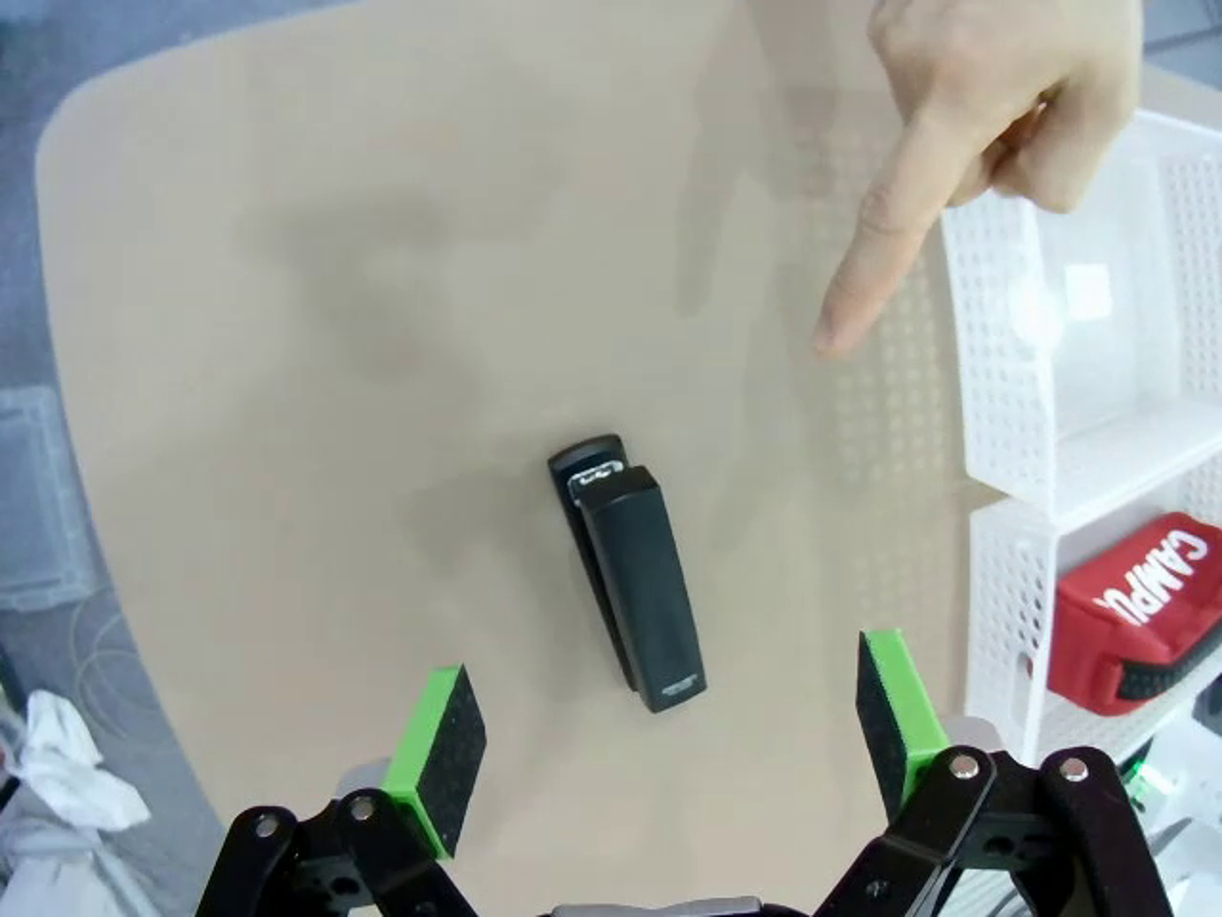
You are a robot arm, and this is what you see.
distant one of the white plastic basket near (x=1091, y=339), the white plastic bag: The white plastic bag
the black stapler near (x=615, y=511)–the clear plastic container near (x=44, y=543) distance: 125.0 cm
